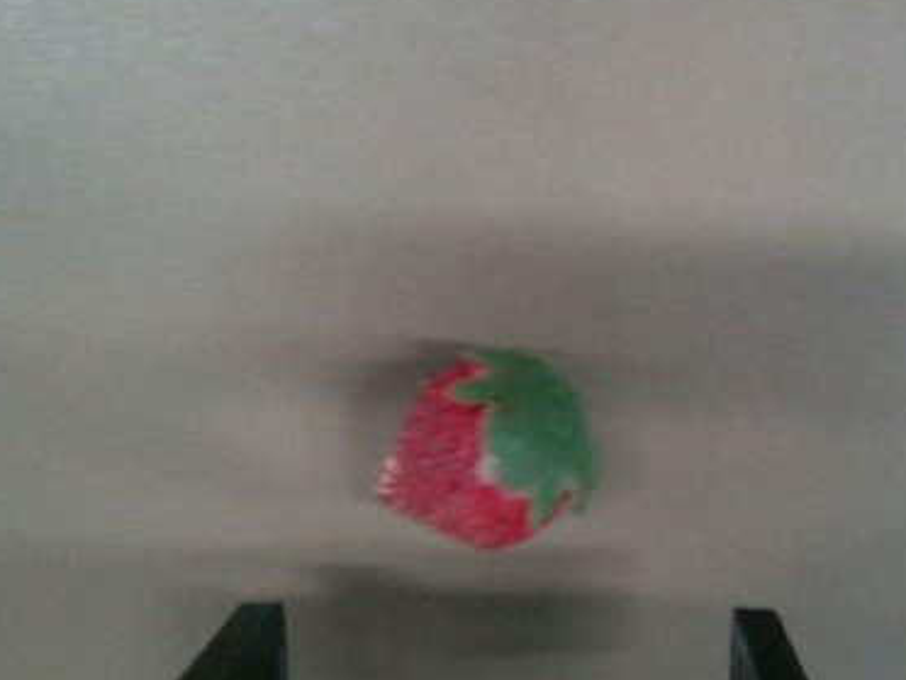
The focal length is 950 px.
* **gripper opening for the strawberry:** 3.2 centimetres.
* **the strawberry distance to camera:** 14.3 centimetres.
